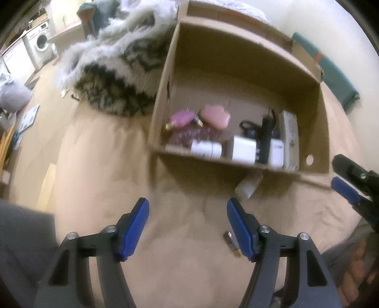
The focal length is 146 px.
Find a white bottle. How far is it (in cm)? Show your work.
Location: (205, 148)
Edge pixels: (190, 148), (221, 150)
Size in the image = sqrt((221 - 190)^2 + (150 - 148)^2) = 31 px
Physical size ≈ 4.7 cm
Distance = focal length * physical size / size in the image = 146 * 4.7 / 31 = 22.1 cm
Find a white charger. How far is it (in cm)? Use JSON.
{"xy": [244, 150], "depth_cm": 21.5}
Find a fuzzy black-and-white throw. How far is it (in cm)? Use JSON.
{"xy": [113, 78], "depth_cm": 18.7}
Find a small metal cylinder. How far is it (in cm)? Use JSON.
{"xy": [232, 244], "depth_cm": 17.7}
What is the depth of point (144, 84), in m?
0.201
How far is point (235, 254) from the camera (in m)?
0.172
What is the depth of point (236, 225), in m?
0.090
